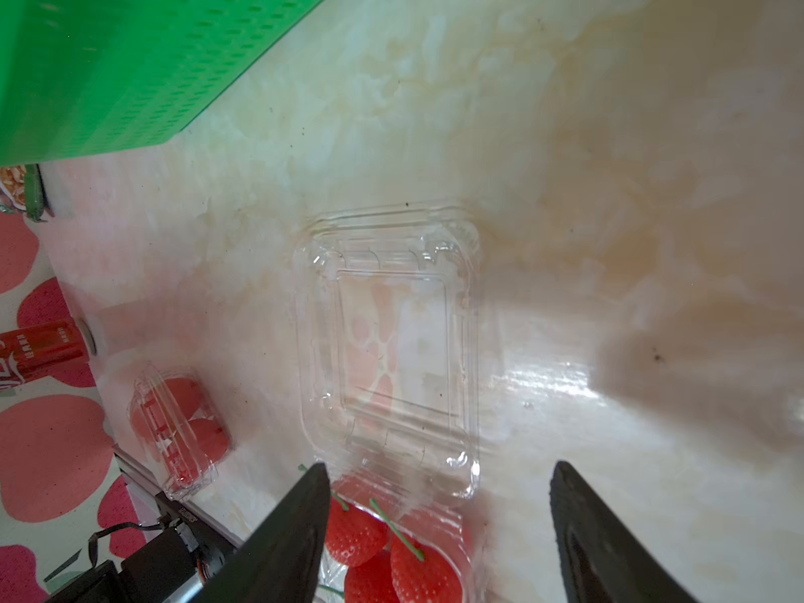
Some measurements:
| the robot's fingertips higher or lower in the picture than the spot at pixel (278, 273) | Lower. |
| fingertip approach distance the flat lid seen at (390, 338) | 7 cm. |
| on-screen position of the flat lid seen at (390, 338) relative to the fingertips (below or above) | Above. |
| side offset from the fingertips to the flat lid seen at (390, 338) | 2 cm left. |
